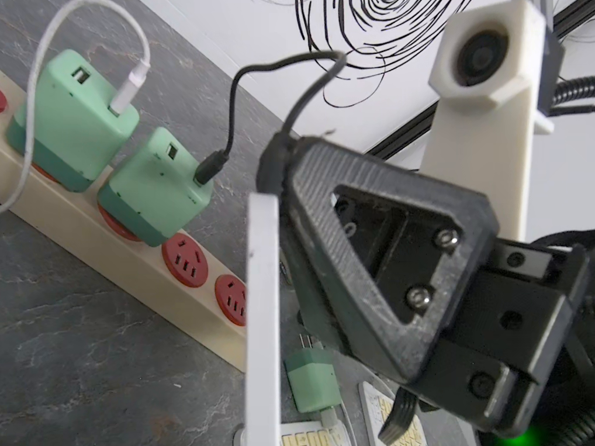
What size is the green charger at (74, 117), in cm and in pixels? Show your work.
Actual size ≈ 5.0 cm
Edges: (37, 165), (105, 79)
Size in pixels = √((105 - 37)² + (165 - 79)²) = 110 px
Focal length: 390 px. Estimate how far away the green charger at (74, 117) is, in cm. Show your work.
Distance from the camera = focal length · actual size / size in pixels = 390 · 5.0 / 110 = 17.7 cm
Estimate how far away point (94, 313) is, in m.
0.215
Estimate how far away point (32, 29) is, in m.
0.279
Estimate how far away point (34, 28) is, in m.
0.280
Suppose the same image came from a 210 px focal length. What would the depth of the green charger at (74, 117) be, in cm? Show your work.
Distance from the camera = focal length · actual size / size in pixels = 210 · 5.0 / 110 = 9.5 cm
